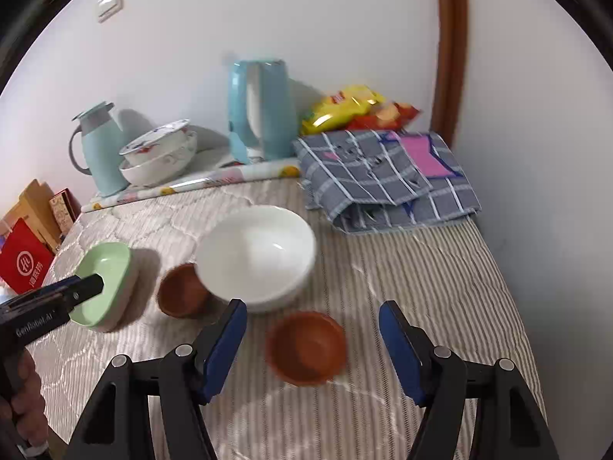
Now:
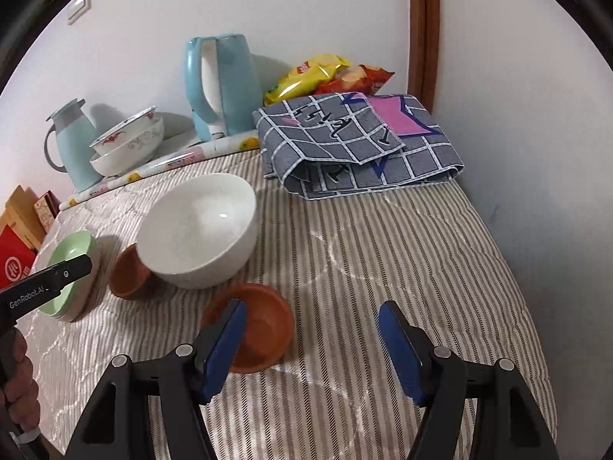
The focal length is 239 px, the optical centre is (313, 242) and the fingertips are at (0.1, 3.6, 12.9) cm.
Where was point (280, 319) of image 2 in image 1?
[332, 341]
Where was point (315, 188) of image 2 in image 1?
[354, 224]
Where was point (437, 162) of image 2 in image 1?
[458, 204]
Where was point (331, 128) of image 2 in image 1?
[367, 166]
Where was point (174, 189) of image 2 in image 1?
[229, 216]
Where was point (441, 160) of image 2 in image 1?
[462, 202]
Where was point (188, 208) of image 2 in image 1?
[244, 236]
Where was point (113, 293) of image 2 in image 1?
[160, 309]
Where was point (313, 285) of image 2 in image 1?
[356, 312]
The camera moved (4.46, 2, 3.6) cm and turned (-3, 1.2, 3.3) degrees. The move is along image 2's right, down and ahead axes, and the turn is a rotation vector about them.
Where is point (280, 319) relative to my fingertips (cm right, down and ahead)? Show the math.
Match in image 1: (332, 341)
Lens distortion: too large to triangulate
Depth by eye ≈ 17.0 cm
Right of the camera ≈ -2.5 cm
Down from the camera ≈ 5.8 cm
Offset = (right, down, depth) − fingertips = (-2.5, 5.8, 17.0) − (0.1, 3.6, 12.9) = (-2.6, 2.2, 4.1) cm
Between the fingers? no
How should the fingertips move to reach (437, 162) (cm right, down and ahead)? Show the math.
Match in image 1: (458, 204)
Lens distortion: too large to triangulate
Depth by eye ≈ 26.6 cm
Right of the camera ≈ 16.0 cm
Down from the camera ≈ -10.2 cm
Offset = (right, down, depth) − fingertips = (16.0, -10.2, 26.6) − (0.1, 3.6, 12.9) = (15.9, -13.8, 13.7) cm
Between the fingers? no
